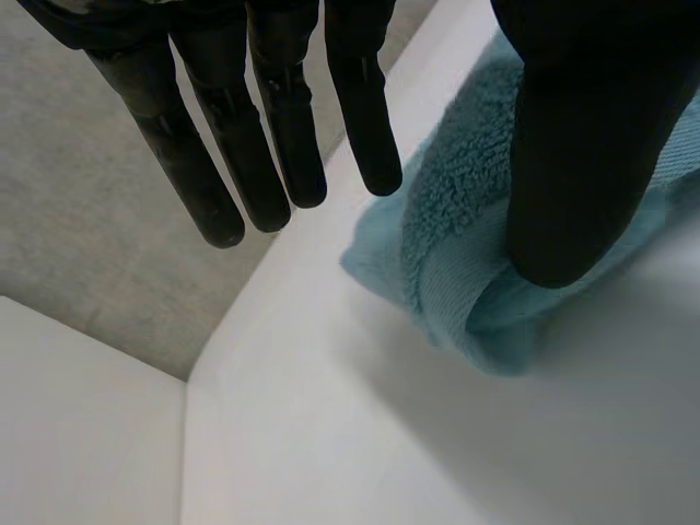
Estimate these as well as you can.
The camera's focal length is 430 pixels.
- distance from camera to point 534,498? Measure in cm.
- 12.3 cm.
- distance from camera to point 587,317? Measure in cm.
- 14.2 cm.
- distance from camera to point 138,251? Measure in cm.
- 54.0 cm.
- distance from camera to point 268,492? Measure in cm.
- 24.1 cm.
